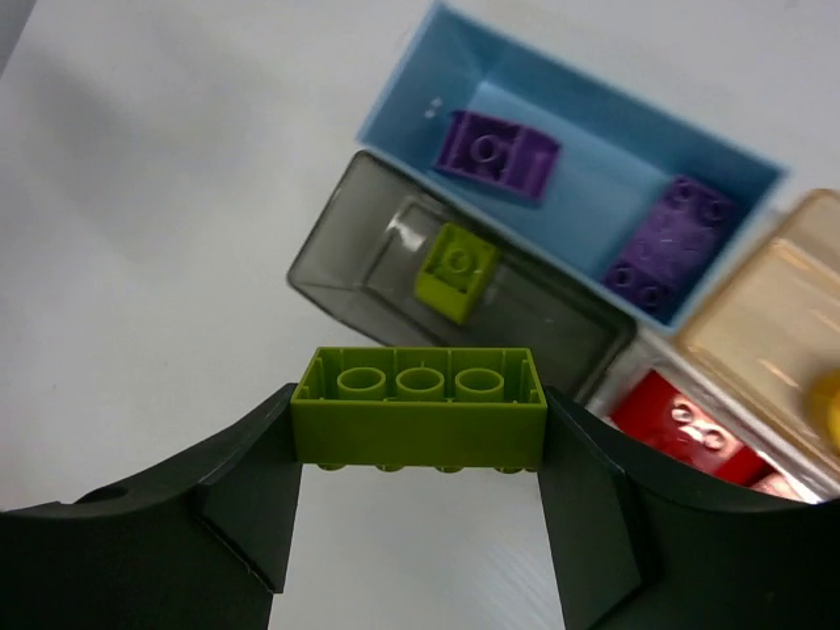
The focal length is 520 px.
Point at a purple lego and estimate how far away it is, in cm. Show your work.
Position in the image: (503, 154)
Opposite edges: (446, 137), (551, 170)
Size in the image = √((551 − 446)² + (170 − 137)²) = 110 px
Actual size ≈ 5.8 cm
Depth = focal length × actual size / size in the image = 520 × 5.8 / 110 = 27.4 cm
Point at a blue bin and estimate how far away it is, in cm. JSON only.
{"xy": [625, 147], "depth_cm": 26.4}
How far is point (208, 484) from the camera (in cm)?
7.9
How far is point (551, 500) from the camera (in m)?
0.124
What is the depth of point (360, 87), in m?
0.332
